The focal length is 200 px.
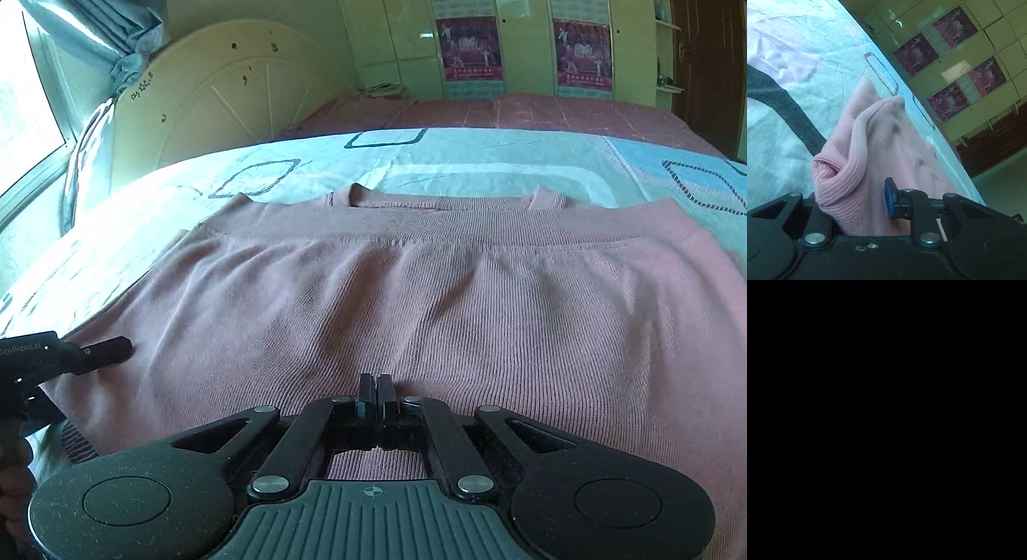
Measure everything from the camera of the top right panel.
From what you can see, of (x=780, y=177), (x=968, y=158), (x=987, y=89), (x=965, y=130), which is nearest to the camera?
(x=780, y=177)

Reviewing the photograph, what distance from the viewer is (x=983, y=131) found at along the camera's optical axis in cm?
307.2

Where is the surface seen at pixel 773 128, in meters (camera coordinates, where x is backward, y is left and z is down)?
(-0.108, 0.071, -0.007)

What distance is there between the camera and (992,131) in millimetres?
3047

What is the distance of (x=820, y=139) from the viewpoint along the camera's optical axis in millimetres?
143

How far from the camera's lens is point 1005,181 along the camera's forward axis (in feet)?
9.772

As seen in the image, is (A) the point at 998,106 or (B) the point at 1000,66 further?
(A) the point at 998,106

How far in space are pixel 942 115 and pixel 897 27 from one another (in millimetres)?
1301

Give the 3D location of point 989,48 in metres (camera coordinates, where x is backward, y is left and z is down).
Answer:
(-2.039, -1.322, -1.146)

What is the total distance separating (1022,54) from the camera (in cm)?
194.9

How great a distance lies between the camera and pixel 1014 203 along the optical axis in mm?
2496

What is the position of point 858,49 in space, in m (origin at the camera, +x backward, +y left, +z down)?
(-0.339, 0.052, -0.172)

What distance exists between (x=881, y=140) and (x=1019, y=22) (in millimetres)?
2796

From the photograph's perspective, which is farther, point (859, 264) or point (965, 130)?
point (965, 130)

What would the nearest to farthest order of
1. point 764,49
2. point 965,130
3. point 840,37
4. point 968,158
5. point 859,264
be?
point 859,264 < point 764,49 < point 840,37 < point 965,130 < point 968,158

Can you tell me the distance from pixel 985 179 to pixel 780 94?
152.96 inches

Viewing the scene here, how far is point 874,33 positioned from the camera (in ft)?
7.057

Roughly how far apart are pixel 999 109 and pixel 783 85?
9.319 feet

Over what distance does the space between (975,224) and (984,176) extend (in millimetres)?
3928

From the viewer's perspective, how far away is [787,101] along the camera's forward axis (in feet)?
0.425

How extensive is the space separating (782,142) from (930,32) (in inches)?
96.96

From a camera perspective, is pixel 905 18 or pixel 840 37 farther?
pixel 905 18

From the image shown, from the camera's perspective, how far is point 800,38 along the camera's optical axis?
18.6 centimetres
